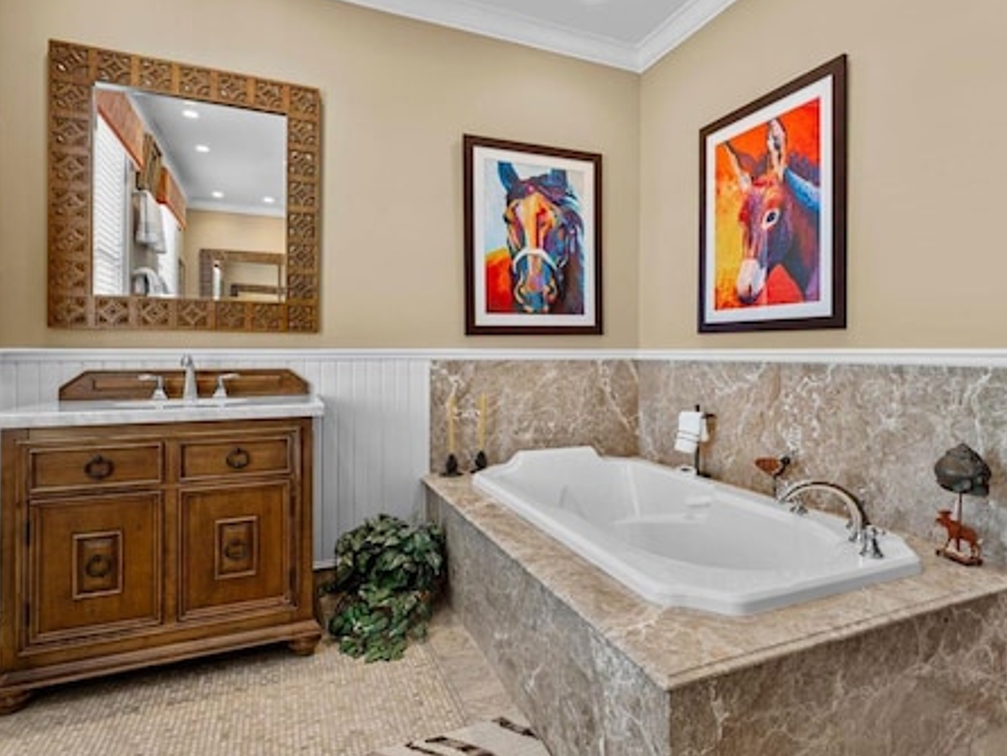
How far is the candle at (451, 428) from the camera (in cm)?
304.5
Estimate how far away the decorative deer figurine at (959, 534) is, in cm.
178.3
